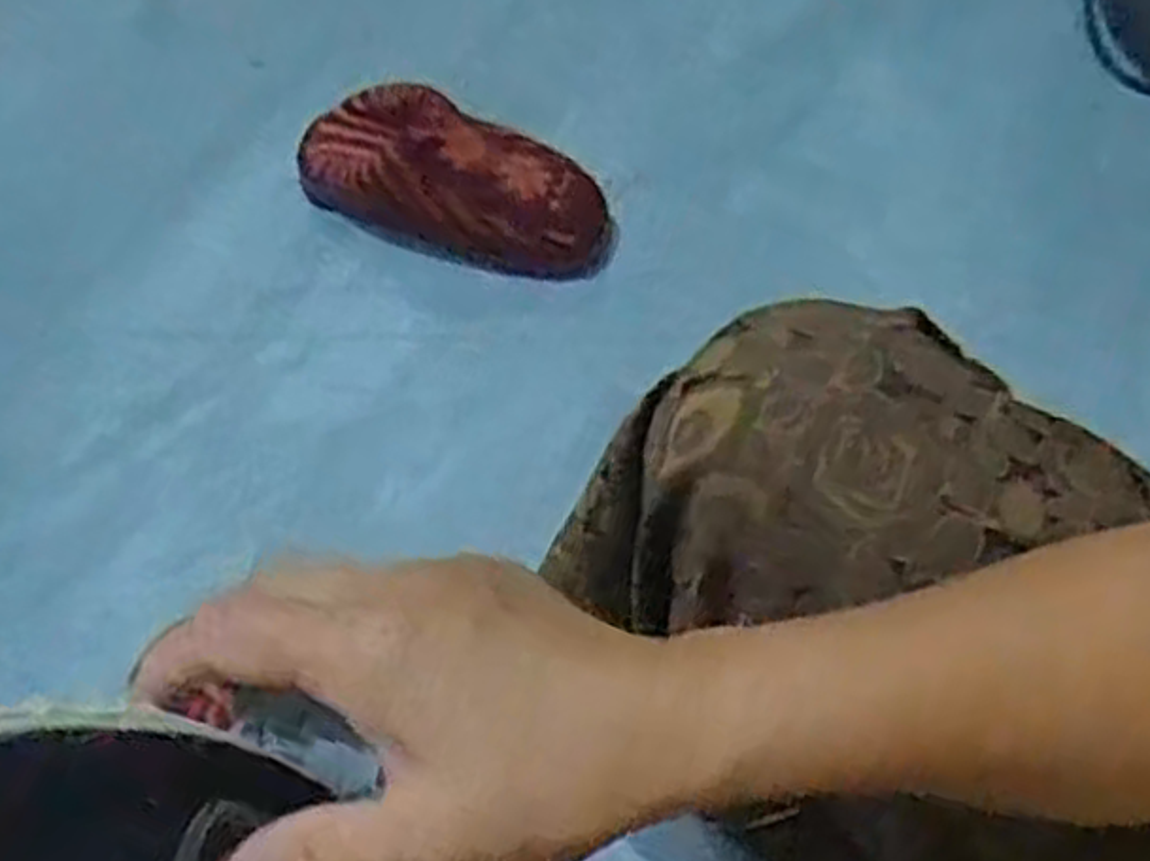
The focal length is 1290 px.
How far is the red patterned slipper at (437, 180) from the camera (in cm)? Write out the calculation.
Opposite edges: (311, 122), (608, 259)
True size across the line of sight: about 24.3 cm
Apparent size = sqrt((608 - 311)^2 + (259 - 122)^2) = 327 px
Distance from the camera = focal length * true size / apparent size = 1290 * 24.3 / 327 = 95.9 cm
